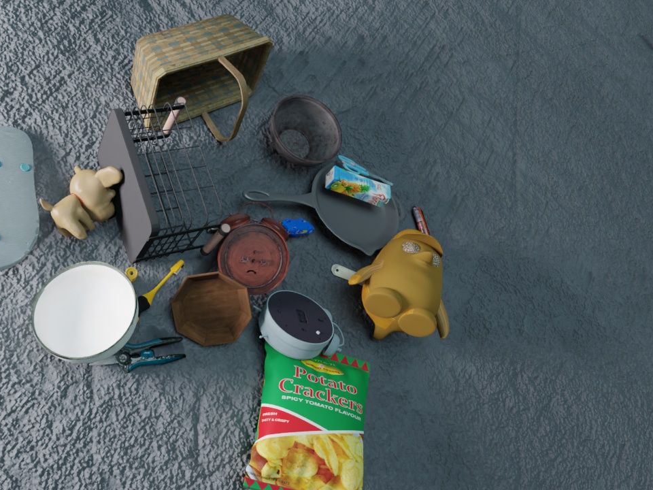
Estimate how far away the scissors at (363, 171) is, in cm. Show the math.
Edge pixels: (338, 154), (393, 185)
Physical span across the line of sight ≈ 12.3 cm
Span in pixels = √((393 − 338)² + (185 − 154)²) = 63 px
Focal length ≈ 620 px
Distance from the camera = focal length × physical span / span in pixels = 620 × 12.3 / 63 = 121.0 cm
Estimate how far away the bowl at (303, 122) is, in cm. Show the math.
Edge pixels: (268, 130), (341, 131)
Physical span across the line of sight ≈ 14.1 cm
Span in pixels = √((341 − 268)² + (131 − 130)²) = 73 px
Distance from the camera = focal length × physical span / span in pixels = 620 × 14.1 / 73 = 119.8 cm
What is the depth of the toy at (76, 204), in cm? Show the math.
Edge pixels: (56, 228), (119, 169)
Physical span across the line of sight ≈ 13.5 cm
Span in pixels = √((119 − 56)² + (228 − 169)²) = 86 px
Distance from the camera = focal length × physical span / span in pixels = 620 × 13.5 / 86 = 97.3 cm
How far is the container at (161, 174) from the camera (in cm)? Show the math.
Edge pixels: (142, 109), (176, 253)
Physical span across the line of sight ≈ 23.7 cm
Span in pixels = √((176 − 142)² + (253 − 109)²) = 148 px
Distance from the camera = focal length × physical span / span in pixels = 620 × 23.7 / 148 = 99.3 cm
